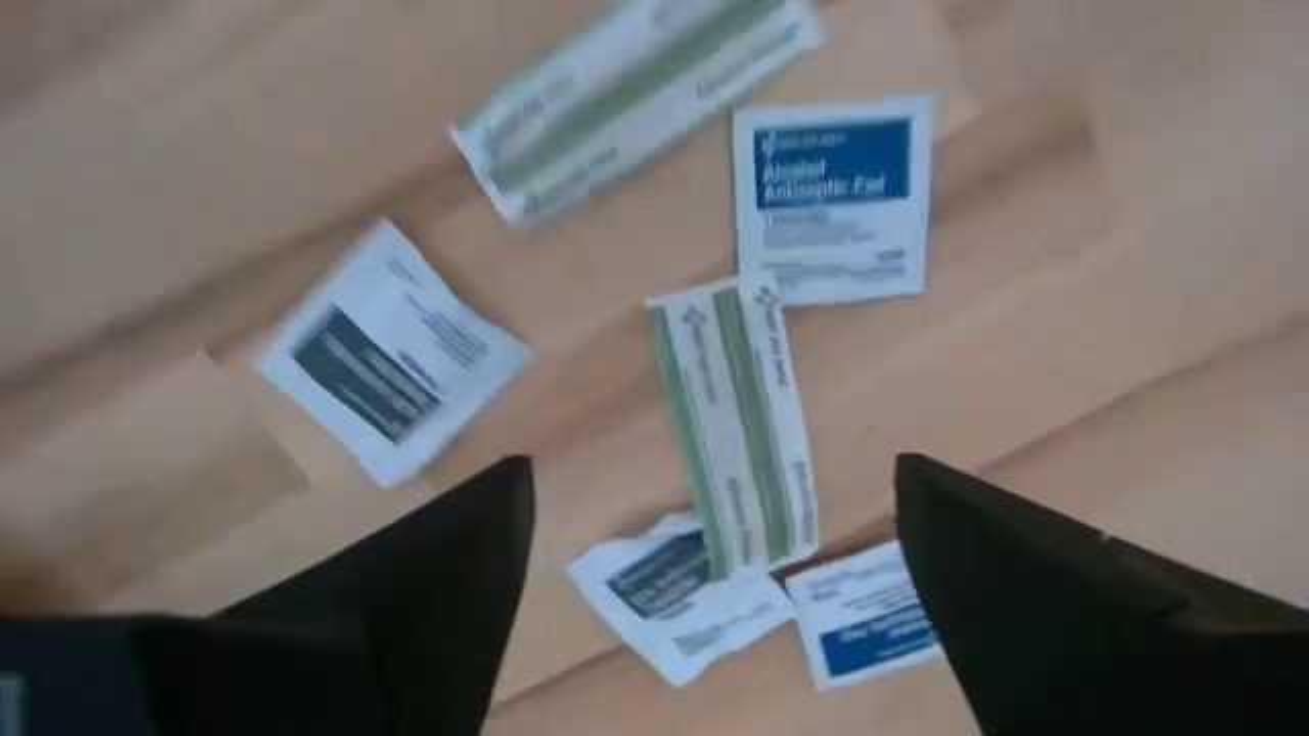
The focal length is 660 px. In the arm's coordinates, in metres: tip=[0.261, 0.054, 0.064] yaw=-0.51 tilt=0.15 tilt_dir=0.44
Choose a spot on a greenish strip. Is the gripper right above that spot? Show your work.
Greenish strip: pixel (739, 426)
Where the gripper would land: (674, 382)
Offset right in the image ≈ 0.018 m
Offset up in the image ≈ -0.013 m
Image right, in the arm's axes = (cos(yaw), sin(yaw)) = (cos(-0.51), sin(-0.51)) = (0.873, -0.488)
Image up, in the arm's axes = (-sin(yaw), cos(yaw)) = (0.488, 0.873)
Move = offset right × image right + offset up × image up = 0.018 × (0.873, -0.488) + (-0.013) × (0.488, 0.873) = (0.009, -0.020) m
New position = tip + move = (0.261, 0.054) + (0.009, -0.020) = (0.270, 0.034) m
Length of the move = √(0.009² + (-0.020)²) = 0.022 m
Lined up (within 0.02 m)? 0.022 ≥ 0.02, so no
